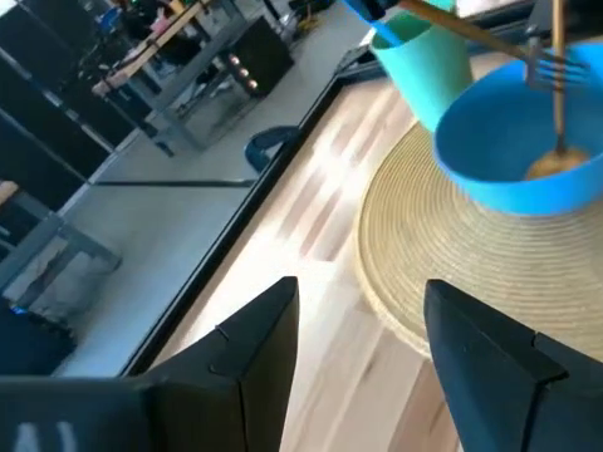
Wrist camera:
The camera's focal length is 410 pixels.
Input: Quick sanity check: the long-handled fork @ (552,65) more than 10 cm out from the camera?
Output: Yes
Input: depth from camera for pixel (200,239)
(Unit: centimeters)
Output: That's 268.0 cm.
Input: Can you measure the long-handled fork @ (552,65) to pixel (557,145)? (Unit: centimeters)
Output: 5.9 cm
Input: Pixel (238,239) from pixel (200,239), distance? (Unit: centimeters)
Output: Approximately 219.4 cm.
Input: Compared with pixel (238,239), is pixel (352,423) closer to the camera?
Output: Yes
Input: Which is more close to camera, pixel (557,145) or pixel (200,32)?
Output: Looks like pixel (557,145).
